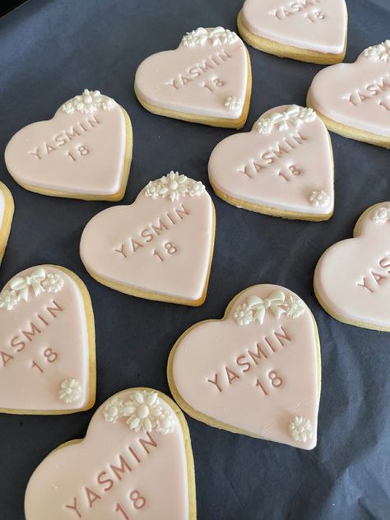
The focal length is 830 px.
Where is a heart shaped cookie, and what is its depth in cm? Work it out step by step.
Location: (120, 466)
Edges: (25, 507), (188, 436)
Size in the image = sqrt((188 - 25)^2 + (507 - 436)^2) = 178 px
True size: about 7.2 cm
Depth = focal length * true size / size in the image = 830 * 7.2 / 178 = 33.6 cm
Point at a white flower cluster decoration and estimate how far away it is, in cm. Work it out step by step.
Location: (271, 304)
Edges: (233, 313), (304, 303)
Size in the image = sqrt((304 - 233)^2 + (313 - 303)^2) = 72 px
True size: about 3.1 cm
Depth = focal length * true size / size in the image = 830 * 3.1 / 72 = 35.7 cm
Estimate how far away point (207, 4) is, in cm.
46.4
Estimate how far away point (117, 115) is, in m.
0.413
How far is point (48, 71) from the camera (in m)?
0.441
